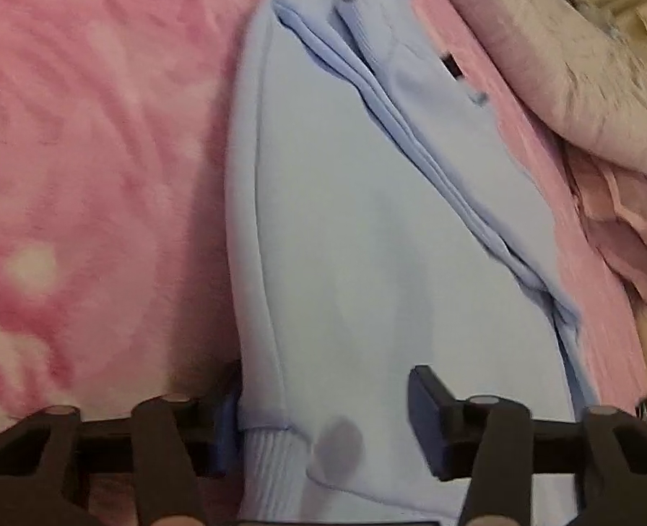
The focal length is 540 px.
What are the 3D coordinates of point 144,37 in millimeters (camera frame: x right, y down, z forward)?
(-66, -82, 177)

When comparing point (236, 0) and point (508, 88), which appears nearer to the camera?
point (236, 0)

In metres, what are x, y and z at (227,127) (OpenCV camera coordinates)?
(-0.037, -0.051, 0.198)

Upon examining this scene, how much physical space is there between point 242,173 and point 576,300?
2.170 feet

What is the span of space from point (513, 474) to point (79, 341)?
0.099m

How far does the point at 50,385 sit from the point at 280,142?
0.135 metres

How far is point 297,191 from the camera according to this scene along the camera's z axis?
208 millimetres

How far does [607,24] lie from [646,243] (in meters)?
1.142

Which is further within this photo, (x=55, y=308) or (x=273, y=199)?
(x=273, y=199)

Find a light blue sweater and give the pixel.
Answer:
(383, 219)

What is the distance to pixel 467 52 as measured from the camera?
694 millimetres

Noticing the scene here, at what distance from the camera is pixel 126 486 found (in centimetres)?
11.0

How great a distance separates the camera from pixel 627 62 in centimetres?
116.1

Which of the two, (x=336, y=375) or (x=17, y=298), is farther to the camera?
(x=336, y=375)

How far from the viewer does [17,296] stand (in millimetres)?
108

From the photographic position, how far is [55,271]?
0.391ft

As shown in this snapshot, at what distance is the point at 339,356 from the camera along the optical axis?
7.33 inches

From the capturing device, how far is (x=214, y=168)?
18.5cm

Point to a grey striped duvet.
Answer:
(527,24)
